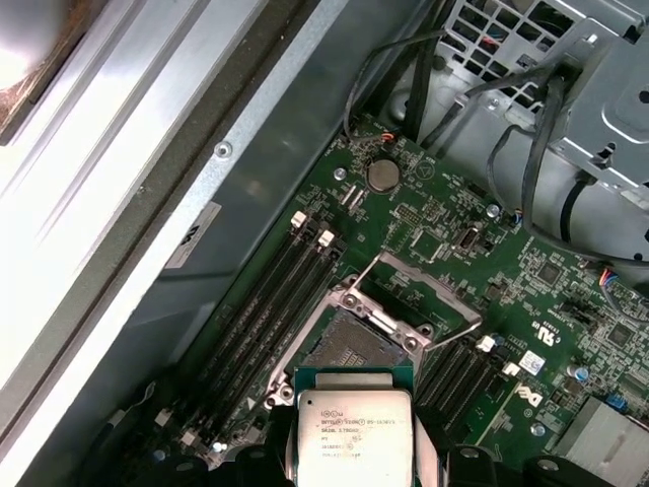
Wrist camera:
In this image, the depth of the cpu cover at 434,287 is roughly two hundred fifty-five millimetres.
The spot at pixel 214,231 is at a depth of one hundred seventy-three millimetres.
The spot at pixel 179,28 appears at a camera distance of two hundred ninety-one millimetres.
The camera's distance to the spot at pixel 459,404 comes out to two hundred fifty millimetres.
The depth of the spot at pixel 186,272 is one hundred seventy-one millimetres.
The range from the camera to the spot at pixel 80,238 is two hundred eighty-seven millimetres.
